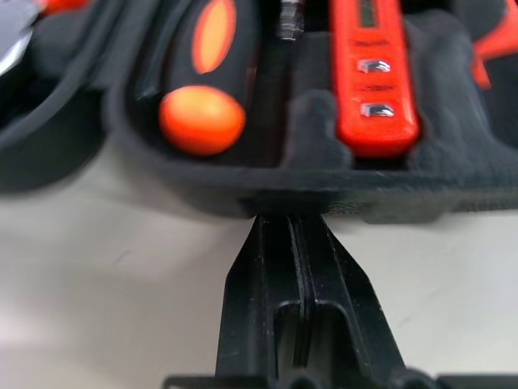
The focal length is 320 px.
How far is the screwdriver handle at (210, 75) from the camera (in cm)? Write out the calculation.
Actual size ≈ 2.5 cm
Opposite edges: (165, 70), (248, 80)
Size in pixels = √((248 − 165)² + (80 − 70)²) = 84 px
Distance = focal length × actual size ÷ size in pixels = 320 × 2.5 ÷ 84 = 9.5 cm
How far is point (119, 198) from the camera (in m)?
0.108
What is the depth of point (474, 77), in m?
0.094
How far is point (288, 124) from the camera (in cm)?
8.7
